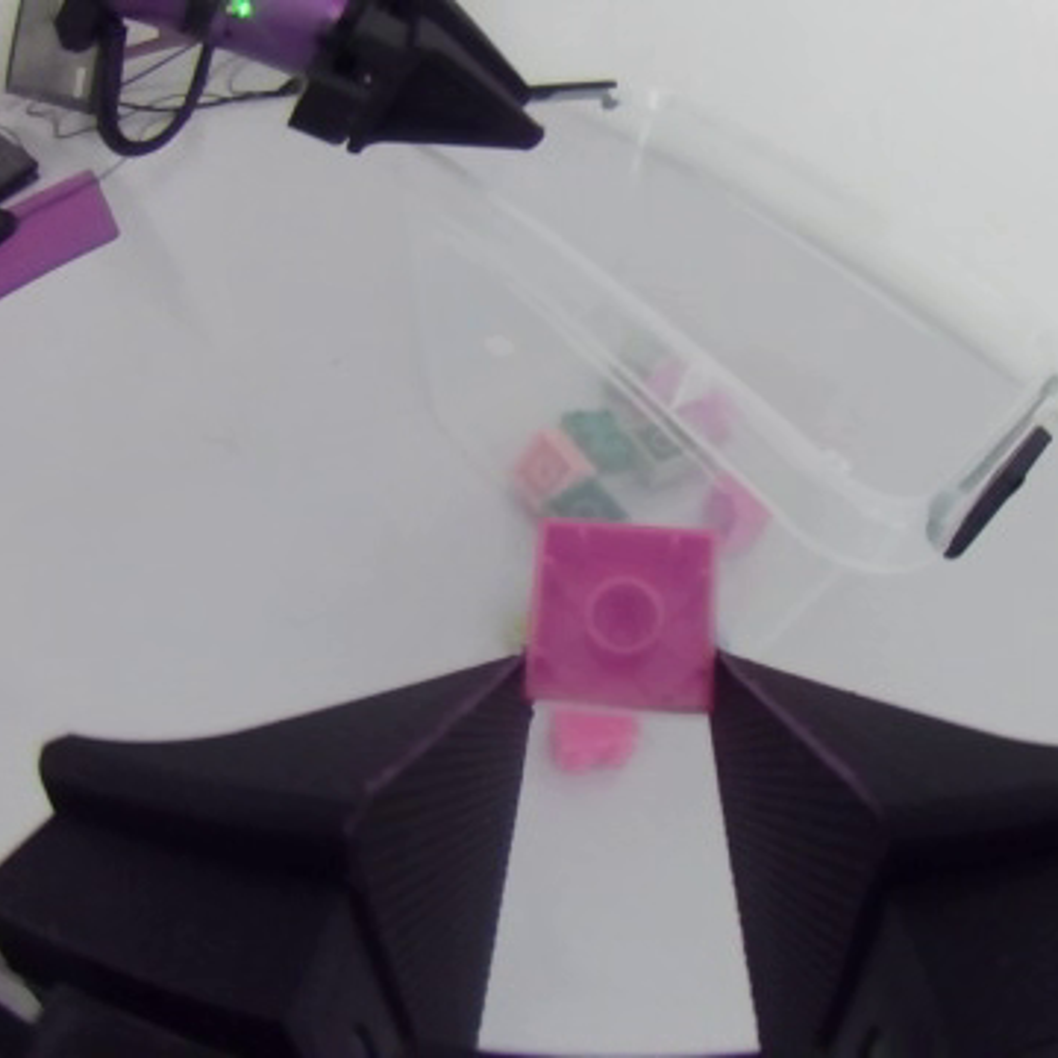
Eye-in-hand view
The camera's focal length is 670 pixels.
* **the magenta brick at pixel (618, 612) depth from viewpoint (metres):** 0.103
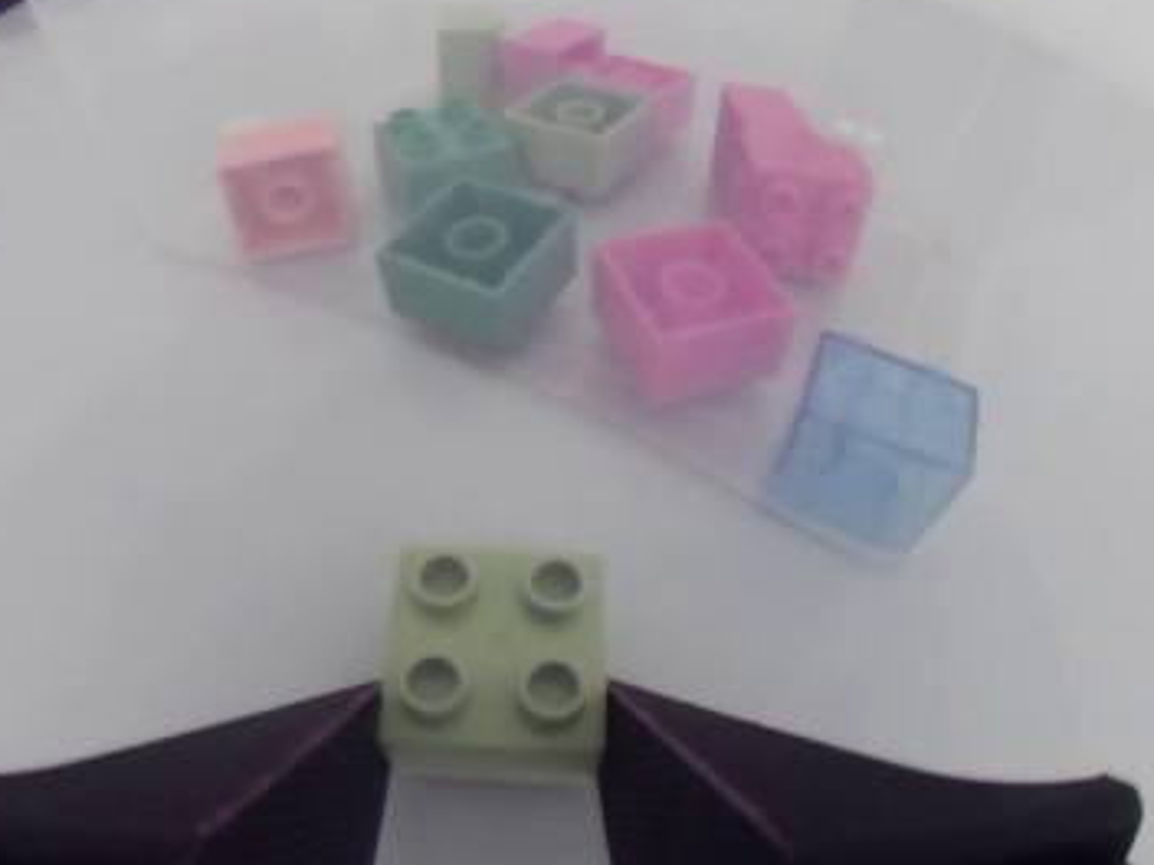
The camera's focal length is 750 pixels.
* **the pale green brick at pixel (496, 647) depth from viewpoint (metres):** 0.102
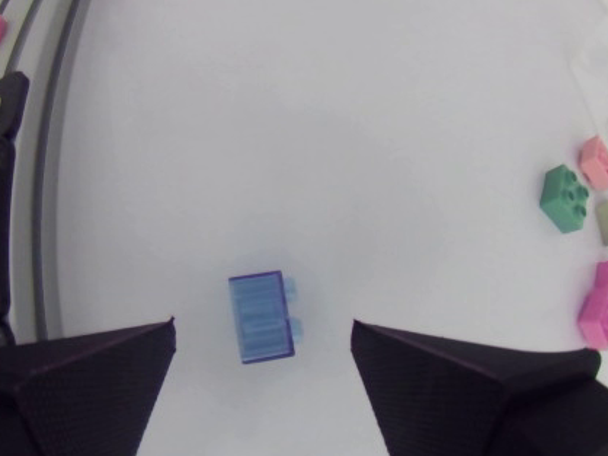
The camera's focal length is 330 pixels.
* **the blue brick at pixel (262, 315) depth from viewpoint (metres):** 0.115
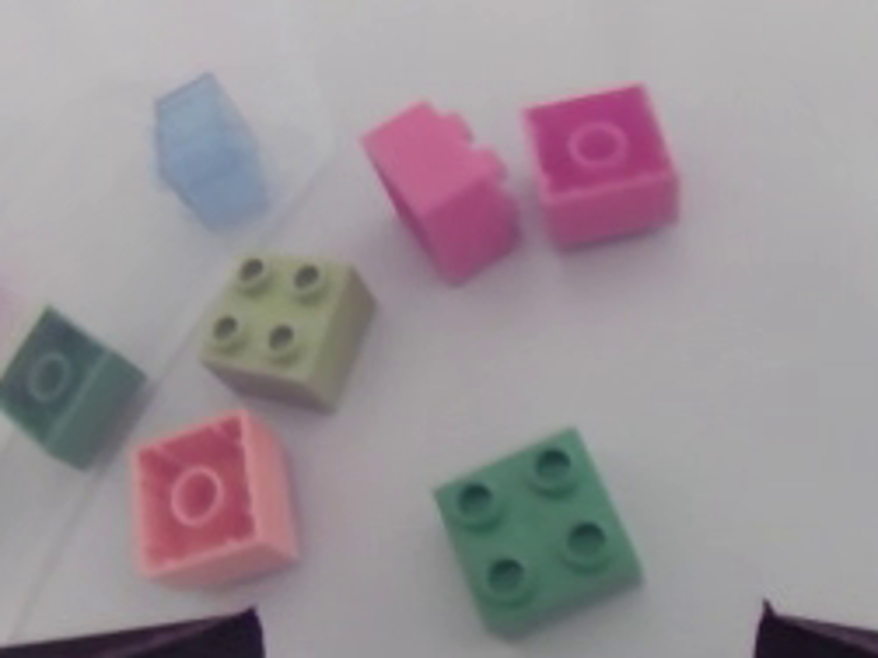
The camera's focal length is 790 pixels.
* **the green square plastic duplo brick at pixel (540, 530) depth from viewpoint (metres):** 0.149
